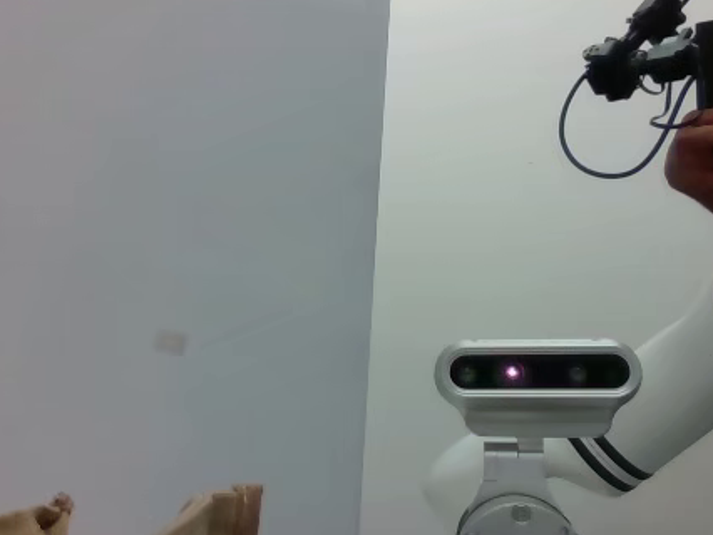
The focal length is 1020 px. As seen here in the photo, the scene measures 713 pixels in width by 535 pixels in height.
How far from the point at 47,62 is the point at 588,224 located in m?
1.569

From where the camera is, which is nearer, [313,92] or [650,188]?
[313,92]

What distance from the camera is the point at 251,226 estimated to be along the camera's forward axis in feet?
3.442

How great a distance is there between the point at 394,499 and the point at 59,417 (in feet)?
4.530

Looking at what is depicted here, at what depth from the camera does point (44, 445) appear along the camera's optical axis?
988 mm

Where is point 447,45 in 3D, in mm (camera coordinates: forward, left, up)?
(2433, -214, 523)

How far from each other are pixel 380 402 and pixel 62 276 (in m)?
1.382

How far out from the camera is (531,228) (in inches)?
92.83

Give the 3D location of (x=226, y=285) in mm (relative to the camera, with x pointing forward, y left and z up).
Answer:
(1040, 133, -18)

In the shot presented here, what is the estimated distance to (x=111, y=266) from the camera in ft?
3.320

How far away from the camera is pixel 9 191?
0.990m

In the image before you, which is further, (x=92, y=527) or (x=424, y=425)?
(x=424, y=425)

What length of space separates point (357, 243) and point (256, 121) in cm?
16.6

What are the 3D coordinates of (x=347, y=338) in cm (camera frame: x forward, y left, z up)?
(107.3, 1.0, -7.5)

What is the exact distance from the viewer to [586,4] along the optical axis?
245.0 cm

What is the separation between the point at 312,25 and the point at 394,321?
1.328 m

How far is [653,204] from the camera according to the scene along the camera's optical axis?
7.600 feet

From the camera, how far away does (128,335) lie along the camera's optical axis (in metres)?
1.014

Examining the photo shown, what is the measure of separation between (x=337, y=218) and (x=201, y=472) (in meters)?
0.299

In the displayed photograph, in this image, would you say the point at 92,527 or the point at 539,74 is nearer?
the point at 92,527

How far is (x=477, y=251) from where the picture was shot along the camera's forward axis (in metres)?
2.361
